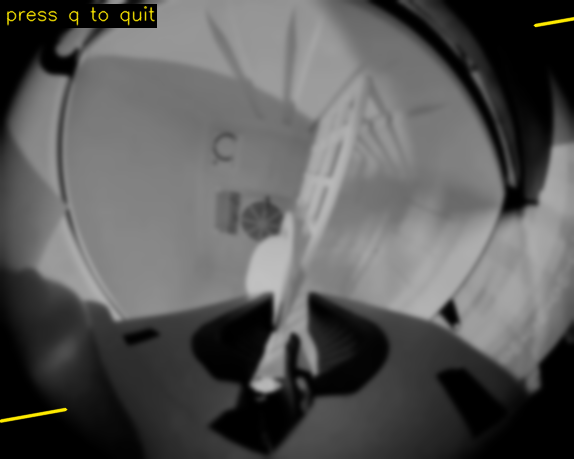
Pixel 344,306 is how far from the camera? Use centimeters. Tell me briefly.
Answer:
The camera is 7.5 cm from pixel 344,306.
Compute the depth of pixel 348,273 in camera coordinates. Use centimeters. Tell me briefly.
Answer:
Somewhere near 32.9 cm.
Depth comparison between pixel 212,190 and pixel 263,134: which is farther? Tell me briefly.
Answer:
Pixel 212,190 is deeper.
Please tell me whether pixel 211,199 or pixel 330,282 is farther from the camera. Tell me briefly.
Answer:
Pixel 330,282.
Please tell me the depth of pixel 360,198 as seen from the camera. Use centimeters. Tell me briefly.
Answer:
Somewhere near 25.2 cm.
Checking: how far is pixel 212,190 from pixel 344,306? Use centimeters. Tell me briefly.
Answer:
approx 26.4 cm
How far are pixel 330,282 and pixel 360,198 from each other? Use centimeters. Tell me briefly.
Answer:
That's roughly 23.2 cm.
